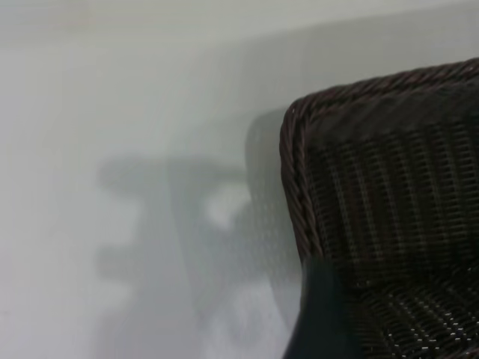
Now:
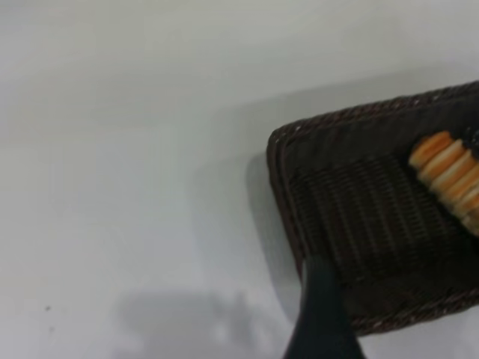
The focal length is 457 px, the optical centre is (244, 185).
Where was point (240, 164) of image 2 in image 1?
[238, 126]
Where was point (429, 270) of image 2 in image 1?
[467, 280]
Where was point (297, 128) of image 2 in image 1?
[327, 101]
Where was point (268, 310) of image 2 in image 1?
[263, 318]
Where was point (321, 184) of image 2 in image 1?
[342, 161]
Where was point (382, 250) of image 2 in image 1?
[411, 251]
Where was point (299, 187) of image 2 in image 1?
[314, 164]
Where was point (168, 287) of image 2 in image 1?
[138, 286]
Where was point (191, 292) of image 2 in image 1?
[168, 292]
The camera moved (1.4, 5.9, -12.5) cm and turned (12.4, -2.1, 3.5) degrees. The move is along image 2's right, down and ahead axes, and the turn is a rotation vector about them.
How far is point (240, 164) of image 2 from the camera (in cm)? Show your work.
Same point in image 1: (238, 126)
Lens distortion: small
Corrected for the turn = (238, 126) rotated by (-12.4, 2.1, -3.5) degrees = (254, 225)
Parallax in y = 225 - 164 = 61 px
Pixels from centre = 225 - 185 = 40 px
Depth = (focal length * move down - pixels from centre * move ahead) / parallax = (457 * 5.9 - 40 * (-12.5)) / 61 = (2696.3 - (-500)) / 61 = 3196.3 / 61 = 52.4 cm
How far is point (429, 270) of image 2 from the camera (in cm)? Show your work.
Same point in image 1: (467, 280)
Lens distortion: small
Corrected for the turn = (467, 280) rotated by (-12.4, 2.1, -3.5) degrees = (514, 377)
Parallax in y = 377 - 270 = 107 px
Pixels from centre = 377 - 185 = 192 px
Depth = (focal length * move down - pixels from centre * move ahead) / parallax = (457 * 5.9 - 192 * (-12.5)) / 107 = (2696.3 - (-2400)) / 107 = 5096.3 / 107 = 47.6 cm
